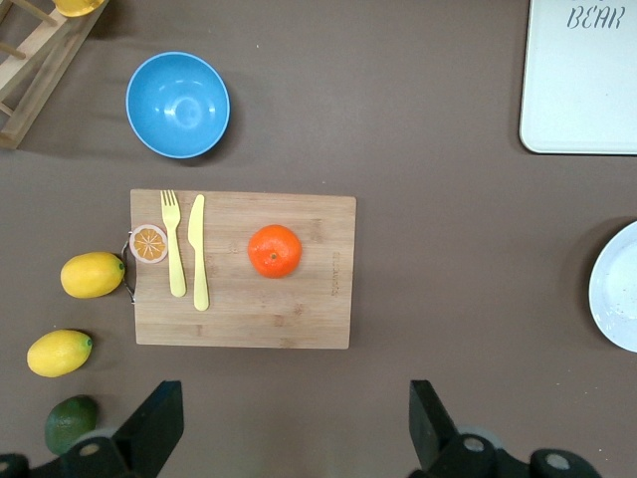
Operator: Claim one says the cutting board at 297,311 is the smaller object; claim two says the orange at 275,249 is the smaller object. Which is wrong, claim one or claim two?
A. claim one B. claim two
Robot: A
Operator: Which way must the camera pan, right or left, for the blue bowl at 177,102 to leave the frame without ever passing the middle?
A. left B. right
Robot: B
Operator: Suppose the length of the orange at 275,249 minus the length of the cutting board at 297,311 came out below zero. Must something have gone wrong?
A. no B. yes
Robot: A
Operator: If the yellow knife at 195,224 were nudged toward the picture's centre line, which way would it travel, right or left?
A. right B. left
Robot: A
